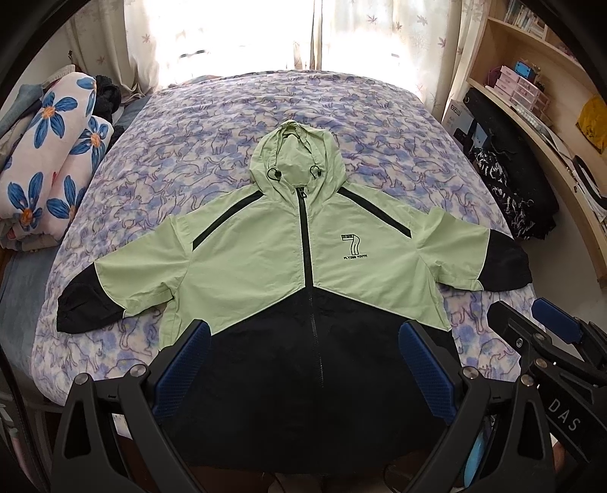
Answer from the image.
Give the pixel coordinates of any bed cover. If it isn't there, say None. (213, 125)
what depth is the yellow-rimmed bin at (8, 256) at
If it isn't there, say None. None
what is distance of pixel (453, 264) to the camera 45.1 cm
